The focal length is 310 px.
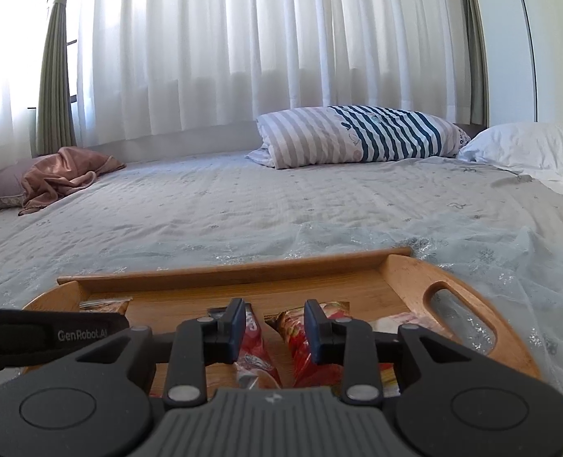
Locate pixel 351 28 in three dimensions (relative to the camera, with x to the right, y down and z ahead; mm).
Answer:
(362, -1024, 1297)

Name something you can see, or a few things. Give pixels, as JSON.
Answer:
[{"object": "red wrapped snack", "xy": [251, 339]}]

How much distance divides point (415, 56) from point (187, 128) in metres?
1.27

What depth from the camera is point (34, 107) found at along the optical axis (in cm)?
107.1

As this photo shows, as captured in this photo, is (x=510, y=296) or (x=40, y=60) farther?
(x=40, y=60)

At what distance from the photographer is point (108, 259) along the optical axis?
35.7cm

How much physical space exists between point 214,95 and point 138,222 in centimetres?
107.2

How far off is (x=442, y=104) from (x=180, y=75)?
1413mm

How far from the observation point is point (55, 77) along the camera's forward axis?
1.07 meters

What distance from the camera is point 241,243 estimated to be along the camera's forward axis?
15.58 inches

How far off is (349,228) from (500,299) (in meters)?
0.23

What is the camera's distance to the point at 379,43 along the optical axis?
1340 mm

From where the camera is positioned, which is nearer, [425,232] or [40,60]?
[425,232]

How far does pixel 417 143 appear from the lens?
3.604 feet

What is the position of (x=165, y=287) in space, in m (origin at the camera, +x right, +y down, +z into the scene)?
(-0.111, 0.056, 0.275)

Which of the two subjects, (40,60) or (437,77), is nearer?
(40,60)

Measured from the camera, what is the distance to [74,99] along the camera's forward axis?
4.127 feet

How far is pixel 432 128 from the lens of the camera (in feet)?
3.66
